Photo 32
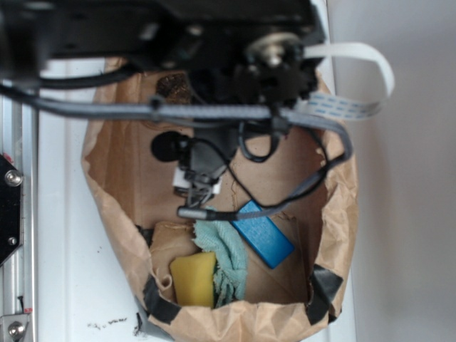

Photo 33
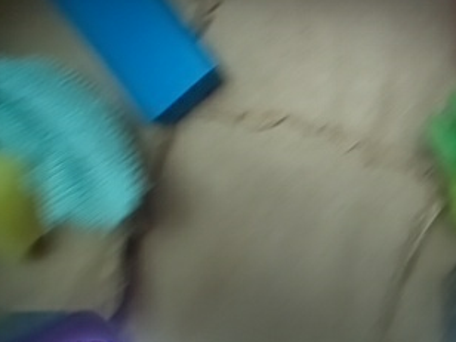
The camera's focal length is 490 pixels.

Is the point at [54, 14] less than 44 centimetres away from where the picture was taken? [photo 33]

yes

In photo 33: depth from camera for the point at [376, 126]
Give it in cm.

around 18.0 centimetres

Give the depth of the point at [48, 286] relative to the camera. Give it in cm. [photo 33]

around 19.8 centimetres

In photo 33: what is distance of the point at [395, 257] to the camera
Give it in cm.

around 18.1 centimetres

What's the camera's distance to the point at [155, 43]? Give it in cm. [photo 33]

around 17.3 centimetres

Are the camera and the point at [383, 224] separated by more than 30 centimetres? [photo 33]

no

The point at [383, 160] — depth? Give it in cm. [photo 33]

around 18.0 centimetres

